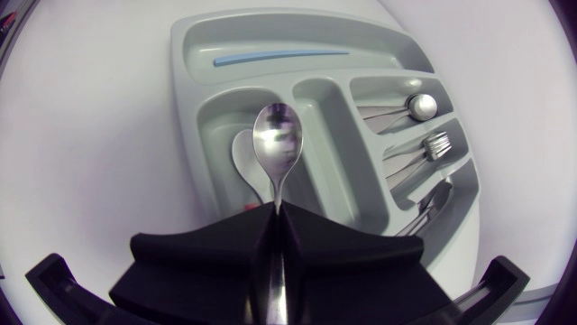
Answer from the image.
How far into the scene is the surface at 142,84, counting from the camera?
141mm
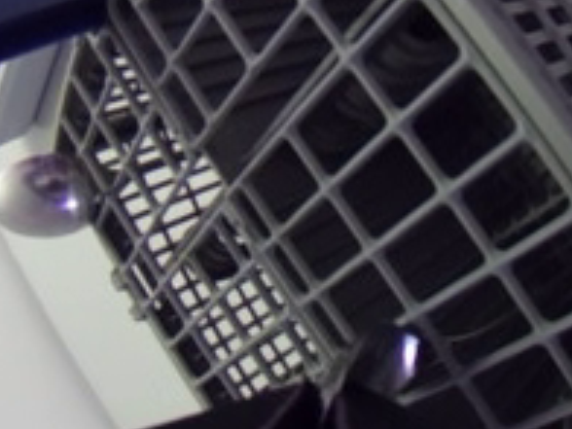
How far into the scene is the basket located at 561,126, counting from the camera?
90mm
